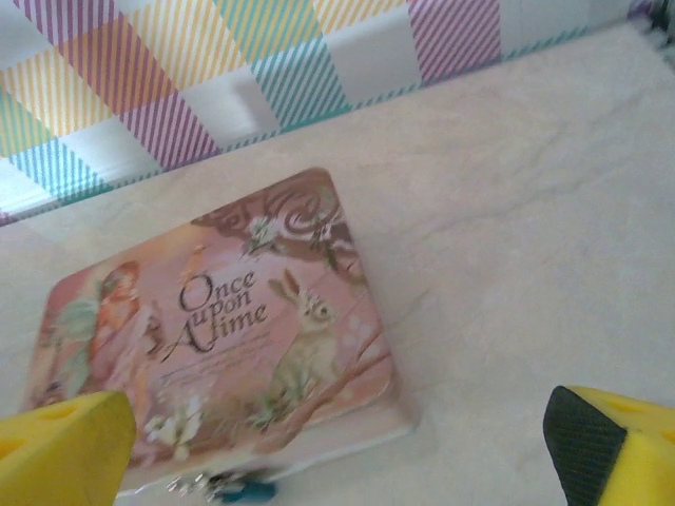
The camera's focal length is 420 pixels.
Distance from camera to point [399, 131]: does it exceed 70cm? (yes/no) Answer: no
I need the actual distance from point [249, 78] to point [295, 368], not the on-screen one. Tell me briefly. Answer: About 35.7cm apart.
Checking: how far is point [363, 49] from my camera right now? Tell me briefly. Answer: About 43.9cm from the camera.
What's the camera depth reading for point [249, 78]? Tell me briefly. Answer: Approximately 45.8cm.
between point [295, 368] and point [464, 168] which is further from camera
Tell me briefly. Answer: Point [464, 168] is further away.
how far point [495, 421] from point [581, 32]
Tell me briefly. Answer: Estimated: 41.4cm.
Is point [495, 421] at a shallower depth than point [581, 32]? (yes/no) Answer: yes
